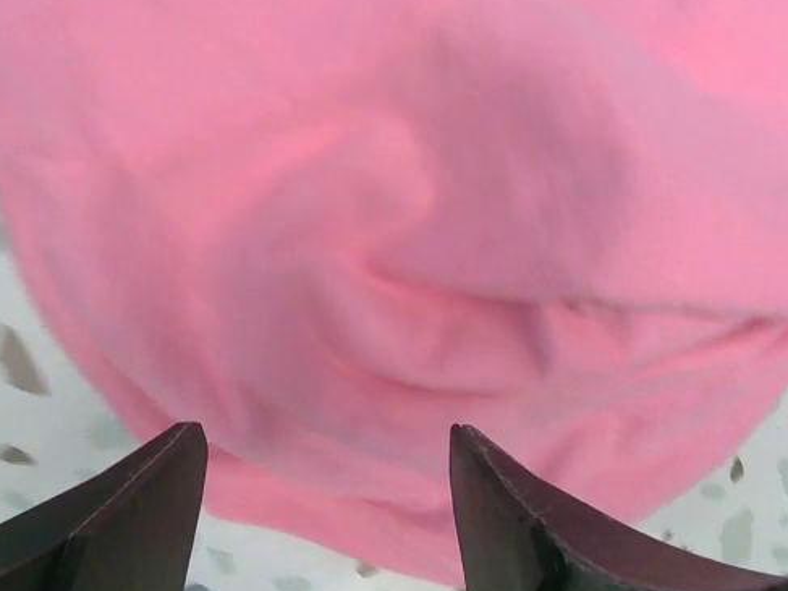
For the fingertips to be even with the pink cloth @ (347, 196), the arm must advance 10 centimeters.
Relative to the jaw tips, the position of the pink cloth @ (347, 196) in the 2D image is higher.
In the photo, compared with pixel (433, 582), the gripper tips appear higher.
